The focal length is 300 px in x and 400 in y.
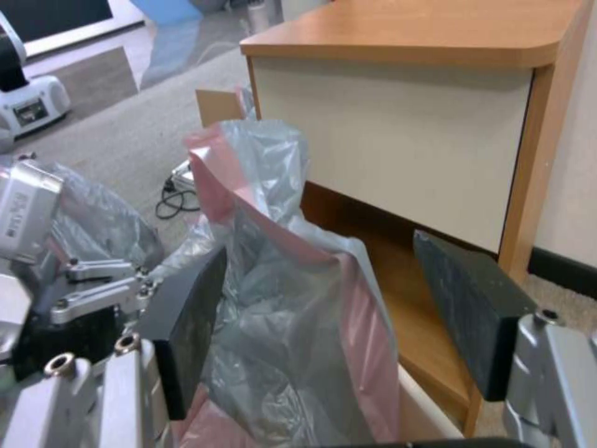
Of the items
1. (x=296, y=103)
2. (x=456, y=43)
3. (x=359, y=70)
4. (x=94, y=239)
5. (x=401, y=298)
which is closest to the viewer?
(x=456, y=43)

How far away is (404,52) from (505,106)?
102mm

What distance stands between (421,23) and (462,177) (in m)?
0.150

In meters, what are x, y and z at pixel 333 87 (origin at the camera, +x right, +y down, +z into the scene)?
(0.045, -0.136, 0.398)

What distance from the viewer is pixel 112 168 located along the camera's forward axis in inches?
59.41

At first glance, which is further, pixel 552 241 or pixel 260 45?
pixel 552 241

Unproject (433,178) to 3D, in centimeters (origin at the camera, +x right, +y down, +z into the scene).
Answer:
(16.1, -4.2, 36.4)

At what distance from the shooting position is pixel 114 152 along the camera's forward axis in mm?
1637

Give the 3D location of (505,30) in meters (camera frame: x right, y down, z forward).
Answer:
(0.197, -0.140, 0.287)

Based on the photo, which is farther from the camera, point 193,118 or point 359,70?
point 193,118

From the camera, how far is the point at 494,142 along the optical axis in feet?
0.985

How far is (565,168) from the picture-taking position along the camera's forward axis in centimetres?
57.0

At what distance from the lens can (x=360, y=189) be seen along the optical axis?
45.0 centimetres

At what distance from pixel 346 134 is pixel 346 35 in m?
0.094

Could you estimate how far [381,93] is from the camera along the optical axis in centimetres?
35.8

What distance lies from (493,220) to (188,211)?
3.226ft

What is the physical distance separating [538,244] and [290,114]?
23.17 inches

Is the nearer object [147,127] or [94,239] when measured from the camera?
[94,239]

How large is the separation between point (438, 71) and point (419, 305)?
0.370 meters

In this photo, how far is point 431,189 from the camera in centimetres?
37.1

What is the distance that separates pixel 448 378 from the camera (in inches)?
19.06

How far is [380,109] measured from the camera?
36.8 cm

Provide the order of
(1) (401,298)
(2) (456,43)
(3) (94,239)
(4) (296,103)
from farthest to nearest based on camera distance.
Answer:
(3) (94,239), (1) (401,298), (4) (296,103), (2) (456,43)
